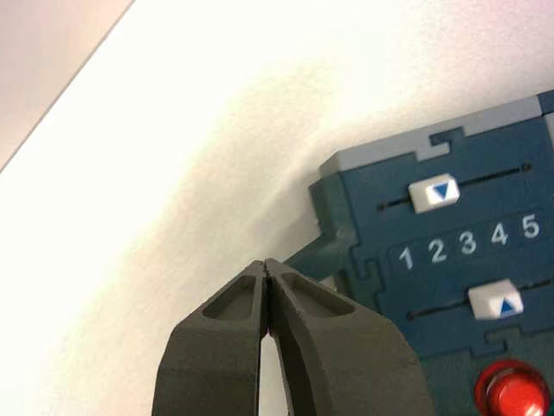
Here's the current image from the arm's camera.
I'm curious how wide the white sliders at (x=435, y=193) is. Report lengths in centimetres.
Somewhere near 1.5 centimetres.
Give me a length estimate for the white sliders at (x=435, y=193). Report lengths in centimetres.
Around 2.4 centimetres long.
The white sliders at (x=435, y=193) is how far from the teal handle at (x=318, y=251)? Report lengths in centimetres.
The distance is about 6.6 centimetres.
